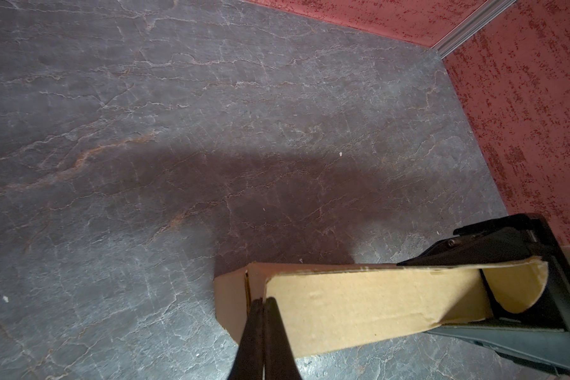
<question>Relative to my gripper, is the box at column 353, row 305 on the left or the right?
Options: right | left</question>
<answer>right</answer>
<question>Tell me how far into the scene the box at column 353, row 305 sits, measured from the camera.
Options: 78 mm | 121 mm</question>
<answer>121 mm</answer>
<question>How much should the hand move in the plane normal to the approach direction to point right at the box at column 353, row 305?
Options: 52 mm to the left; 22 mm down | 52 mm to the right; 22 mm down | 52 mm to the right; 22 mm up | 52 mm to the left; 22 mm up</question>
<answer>52 mm to the right; 22 mm down</answer>
